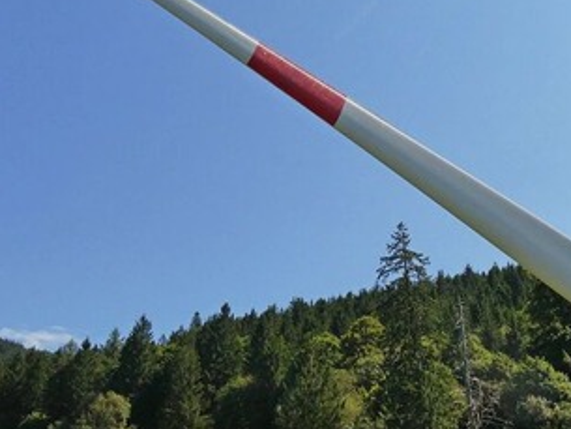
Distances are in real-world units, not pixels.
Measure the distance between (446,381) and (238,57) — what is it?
48.4 meters

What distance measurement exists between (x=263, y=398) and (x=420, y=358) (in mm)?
28663

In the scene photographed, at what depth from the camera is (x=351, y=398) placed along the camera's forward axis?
187ft

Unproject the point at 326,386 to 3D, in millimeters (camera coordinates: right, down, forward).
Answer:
(3172, 12642, 56050)

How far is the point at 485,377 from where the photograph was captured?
2293 inches

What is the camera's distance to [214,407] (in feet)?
271

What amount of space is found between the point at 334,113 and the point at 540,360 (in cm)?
5422

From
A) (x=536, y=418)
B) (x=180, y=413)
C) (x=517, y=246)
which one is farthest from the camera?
(x=180, y=413)

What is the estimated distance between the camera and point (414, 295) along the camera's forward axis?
57.6m

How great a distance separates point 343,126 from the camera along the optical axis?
5.71 meters

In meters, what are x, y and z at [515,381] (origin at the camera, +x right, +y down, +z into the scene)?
(16.62, 12.03, 53.13)

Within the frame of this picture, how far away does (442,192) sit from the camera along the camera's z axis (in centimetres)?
526

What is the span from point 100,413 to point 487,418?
1453 inches

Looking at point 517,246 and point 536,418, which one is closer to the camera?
point 517,246

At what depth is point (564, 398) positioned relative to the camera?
5092 centimetres

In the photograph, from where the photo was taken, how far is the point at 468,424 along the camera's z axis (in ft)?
170

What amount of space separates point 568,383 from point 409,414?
13.3m

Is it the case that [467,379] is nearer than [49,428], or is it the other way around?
[467,379]

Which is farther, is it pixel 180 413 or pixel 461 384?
pixel 180 413

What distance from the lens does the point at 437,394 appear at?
164 ft

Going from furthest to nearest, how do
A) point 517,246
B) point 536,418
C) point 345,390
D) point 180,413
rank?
point 180,413
point 345,390
point 536,418
point 517,246

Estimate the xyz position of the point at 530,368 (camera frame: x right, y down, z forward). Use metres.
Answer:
(17.91, 11.23, 53.62)

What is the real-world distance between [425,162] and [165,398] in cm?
8002
